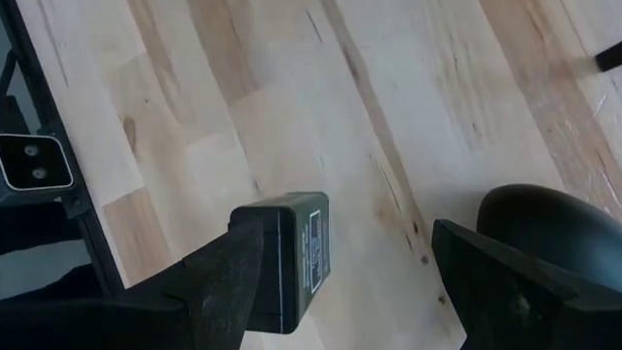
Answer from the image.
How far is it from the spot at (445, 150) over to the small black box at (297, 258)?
11.7 centimeters
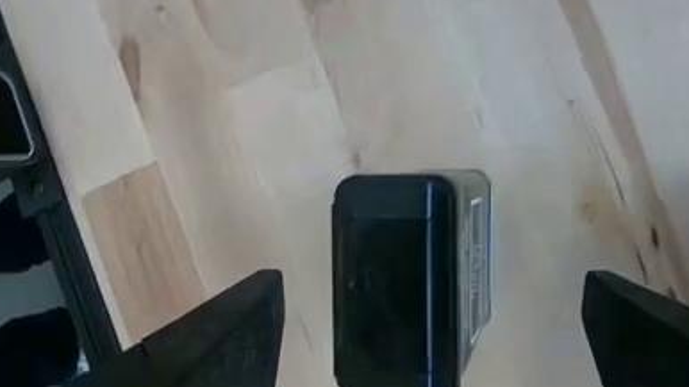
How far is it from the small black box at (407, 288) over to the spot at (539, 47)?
11.3 centimeters
